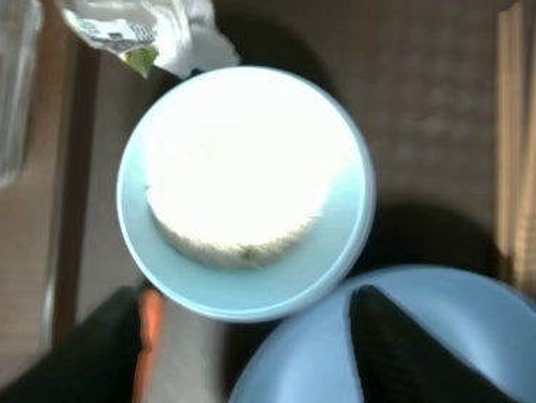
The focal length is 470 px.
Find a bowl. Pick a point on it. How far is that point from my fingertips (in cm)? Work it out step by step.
Where the fingertips would meet: pixel (243, 311), depth ≈ 9.5 cm
Bowl: pixel (237, 296), depth ≈ 23.3 cm
Ahead = object depth − fingertip depth = 23.3 − 9.5 = 13.8 cm
Right of the fingertips ≈ -0.4 cm
Down from the fingertips ≈ 4.1 cm
Total distance = √(ahead² + right² + down²) = √(13.8² + (-0.4)² + 4.1²) = 14.4 cm
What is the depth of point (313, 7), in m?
0.263
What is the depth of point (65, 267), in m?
0.256
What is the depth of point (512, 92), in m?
0.278
